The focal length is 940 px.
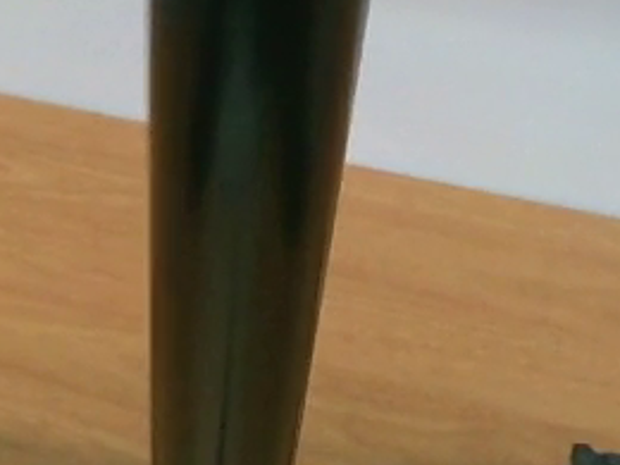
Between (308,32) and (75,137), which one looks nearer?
(308,32)

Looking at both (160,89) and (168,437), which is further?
(168,437)

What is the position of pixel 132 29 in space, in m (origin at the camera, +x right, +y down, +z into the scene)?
(-0.100, -0.114, 0.515)

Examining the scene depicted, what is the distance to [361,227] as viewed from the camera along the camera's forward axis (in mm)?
505

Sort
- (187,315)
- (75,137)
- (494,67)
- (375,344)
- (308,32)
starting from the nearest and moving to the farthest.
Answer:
(308,32) < (187,315) < (375,344) < (494,67) < (75,137)

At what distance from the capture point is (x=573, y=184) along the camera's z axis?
52.7 cm

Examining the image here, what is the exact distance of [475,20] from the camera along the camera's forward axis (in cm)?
47.5

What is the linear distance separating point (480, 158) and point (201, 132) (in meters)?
0.462

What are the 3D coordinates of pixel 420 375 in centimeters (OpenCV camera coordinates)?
(4.8, 6.3, 43.6)

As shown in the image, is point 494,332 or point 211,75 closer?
point 211,75

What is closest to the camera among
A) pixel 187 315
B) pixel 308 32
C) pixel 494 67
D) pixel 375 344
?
pixel 308 32

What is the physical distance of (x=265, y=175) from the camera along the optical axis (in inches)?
3.16

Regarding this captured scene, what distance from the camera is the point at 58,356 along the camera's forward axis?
0.420 m

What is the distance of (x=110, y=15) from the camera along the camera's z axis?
1.677ft

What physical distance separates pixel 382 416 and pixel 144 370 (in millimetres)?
106

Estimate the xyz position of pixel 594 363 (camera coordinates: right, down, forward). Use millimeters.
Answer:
(128, 59, 453)

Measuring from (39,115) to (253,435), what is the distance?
483mm

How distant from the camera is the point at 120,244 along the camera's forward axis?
1.565 ft

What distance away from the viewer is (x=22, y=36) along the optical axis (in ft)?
1.748

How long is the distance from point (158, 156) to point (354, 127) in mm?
453

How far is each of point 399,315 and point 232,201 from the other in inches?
15.20

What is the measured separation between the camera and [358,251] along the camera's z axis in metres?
0.493

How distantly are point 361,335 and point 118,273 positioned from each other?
0.122 meters
